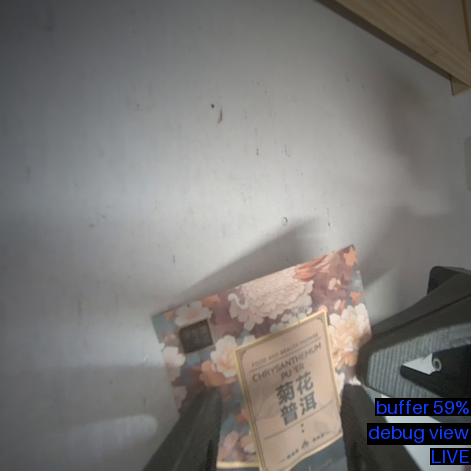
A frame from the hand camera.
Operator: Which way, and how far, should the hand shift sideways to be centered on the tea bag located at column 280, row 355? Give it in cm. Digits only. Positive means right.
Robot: +0.5
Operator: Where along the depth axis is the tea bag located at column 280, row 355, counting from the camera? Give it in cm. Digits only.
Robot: 11.2
